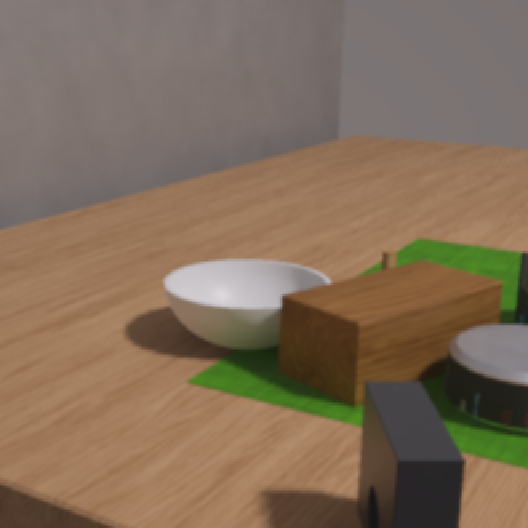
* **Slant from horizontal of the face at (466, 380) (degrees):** 90
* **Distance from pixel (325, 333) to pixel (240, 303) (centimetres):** 14.3
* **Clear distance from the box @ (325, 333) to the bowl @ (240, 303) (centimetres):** 0.5
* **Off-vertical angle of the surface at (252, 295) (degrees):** 39
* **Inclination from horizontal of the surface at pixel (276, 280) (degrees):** 68
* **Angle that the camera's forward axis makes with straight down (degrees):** 74
